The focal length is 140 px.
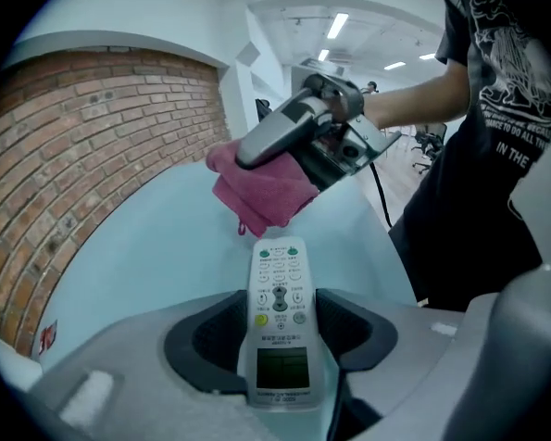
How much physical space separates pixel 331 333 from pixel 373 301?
0.031m

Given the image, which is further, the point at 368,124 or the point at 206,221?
the point at 206,221

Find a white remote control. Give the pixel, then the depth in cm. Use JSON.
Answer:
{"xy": [279, 308], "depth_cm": 8.6}

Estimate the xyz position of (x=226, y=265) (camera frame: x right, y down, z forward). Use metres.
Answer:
(-0.056, 0.051, 0.150)

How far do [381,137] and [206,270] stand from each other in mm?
241

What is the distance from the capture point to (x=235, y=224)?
0.199 meters

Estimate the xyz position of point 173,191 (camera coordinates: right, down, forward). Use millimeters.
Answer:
(-294, -85, 350)

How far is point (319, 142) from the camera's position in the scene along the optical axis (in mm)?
155

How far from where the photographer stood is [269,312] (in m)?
0.085

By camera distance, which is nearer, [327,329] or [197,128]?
[327,329]

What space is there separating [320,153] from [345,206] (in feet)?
0.282

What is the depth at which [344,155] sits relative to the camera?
0.458 ft

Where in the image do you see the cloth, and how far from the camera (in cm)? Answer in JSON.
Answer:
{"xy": [258, 189], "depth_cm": 10.8}

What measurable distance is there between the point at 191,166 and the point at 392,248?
2.270 ft

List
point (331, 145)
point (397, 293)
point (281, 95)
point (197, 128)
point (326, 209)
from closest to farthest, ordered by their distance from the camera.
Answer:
point (397, 293) → point (331, 145) → point (326, 209) → point (197, 128) → point (281, 95)

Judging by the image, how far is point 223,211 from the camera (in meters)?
0.230

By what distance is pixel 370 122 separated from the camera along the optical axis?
11.2cm

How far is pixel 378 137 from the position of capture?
0.110 meters

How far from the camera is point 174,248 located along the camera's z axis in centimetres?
17.9
